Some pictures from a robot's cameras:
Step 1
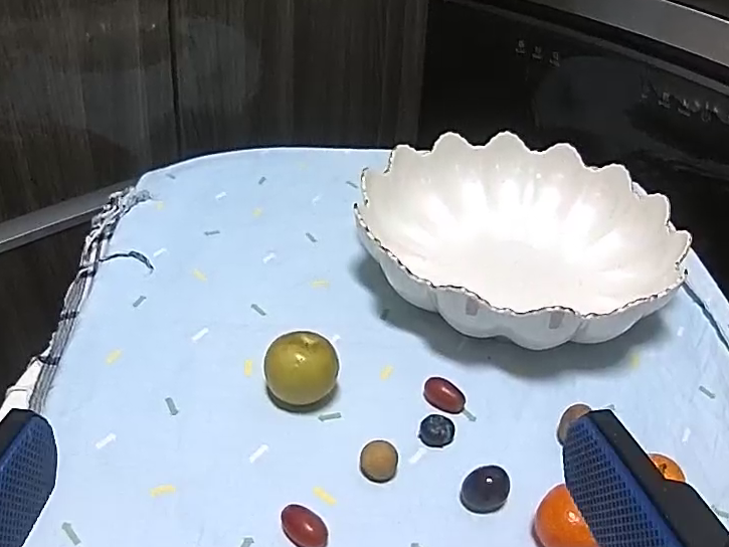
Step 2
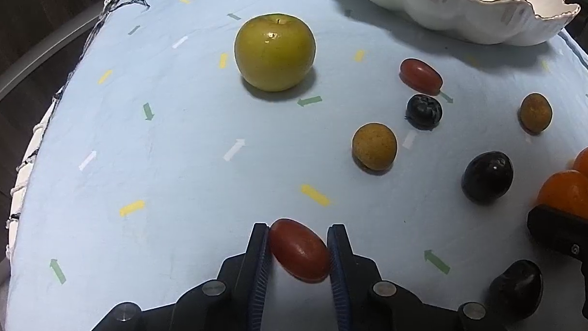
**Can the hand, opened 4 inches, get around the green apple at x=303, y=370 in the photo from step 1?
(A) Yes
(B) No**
A

